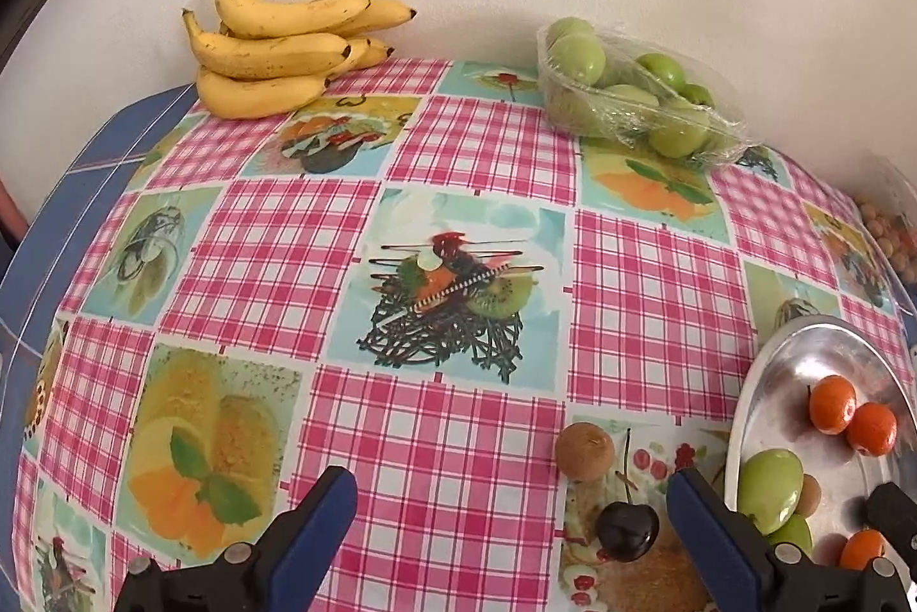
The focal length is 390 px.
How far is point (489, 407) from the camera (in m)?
0.182
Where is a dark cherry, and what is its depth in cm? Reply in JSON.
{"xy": [627, 530], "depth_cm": 15.1}
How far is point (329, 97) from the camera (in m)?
0.269
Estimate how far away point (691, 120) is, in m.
0.228
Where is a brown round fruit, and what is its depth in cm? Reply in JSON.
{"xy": [583, 451], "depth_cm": 15.8}
